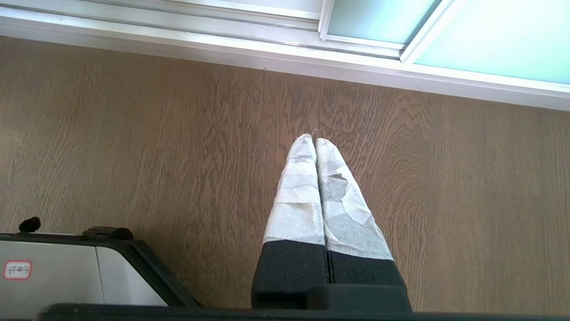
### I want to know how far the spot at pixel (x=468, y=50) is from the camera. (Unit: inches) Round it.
~22 in.

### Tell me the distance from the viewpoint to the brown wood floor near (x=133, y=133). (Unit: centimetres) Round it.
~66 cm.

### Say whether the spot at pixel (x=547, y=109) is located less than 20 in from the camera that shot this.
No.

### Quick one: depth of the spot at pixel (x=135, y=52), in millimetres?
~687 mm.

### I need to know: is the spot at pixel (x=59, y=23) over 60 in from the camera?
No.

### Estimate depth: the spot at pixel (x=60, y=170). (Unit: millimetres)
~636 mm.

